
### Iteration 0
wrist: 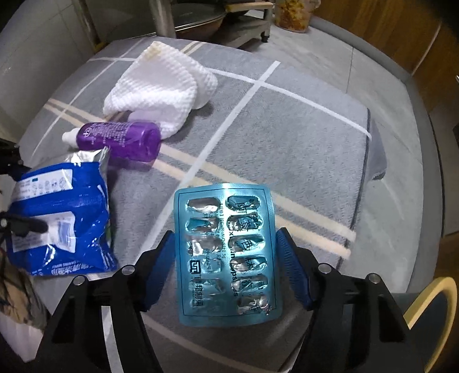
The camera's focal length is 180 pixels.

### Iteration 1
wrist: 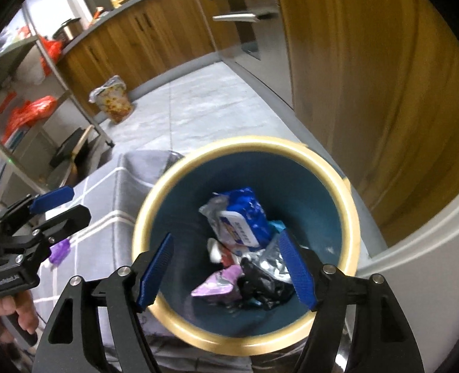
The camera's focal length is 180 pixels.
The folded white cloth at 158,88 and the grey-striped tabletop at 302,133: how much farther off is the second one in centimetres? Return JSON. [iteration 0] {"answer_cm": 2.5}
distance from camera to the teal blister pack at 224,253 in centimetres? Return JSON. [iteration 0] {"answer_cm": 11.1}
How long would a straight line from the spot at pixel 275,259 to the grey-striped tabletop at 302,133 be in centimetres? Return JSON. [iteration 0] {"answer_cm": 11.2}
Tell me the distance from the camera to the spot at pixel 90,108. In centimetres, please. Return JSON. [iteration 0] {"answer_cm": 17.4}
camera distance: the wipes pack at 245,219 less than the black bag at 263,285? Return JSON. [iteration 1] {"answer": false}
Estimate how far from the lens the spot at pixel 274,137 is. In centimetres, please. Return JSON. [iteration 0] {"answer_cm": 15.3}
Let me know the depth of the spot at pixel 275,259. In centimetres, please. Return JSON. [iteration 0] {"answer_cm": 11.1}
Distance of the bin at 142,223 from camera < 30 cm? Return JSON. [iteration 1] {"answer": true}
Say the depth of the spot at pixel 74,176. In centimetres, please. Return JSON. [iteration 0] {"answer_cm": 10.1}
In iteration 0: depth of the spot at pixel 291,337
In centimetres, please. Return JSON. {"answer_cm": 9.5}
